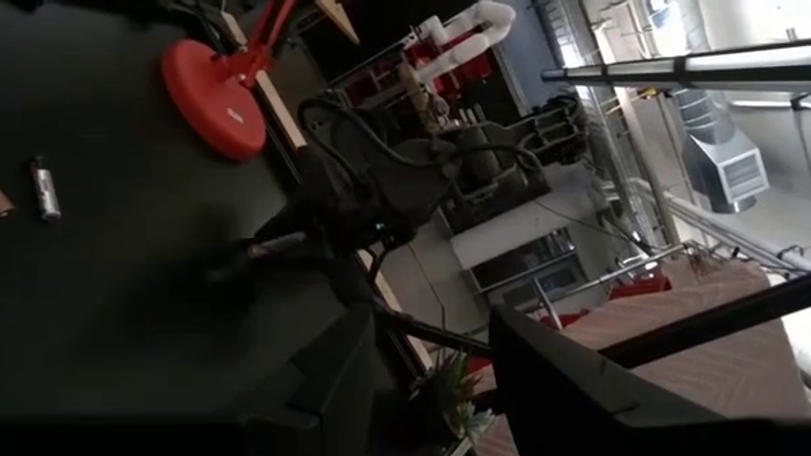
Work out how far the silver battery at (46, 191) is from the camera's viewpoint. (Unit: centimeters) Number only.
27.4
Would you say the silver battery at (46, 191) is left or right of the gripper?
left
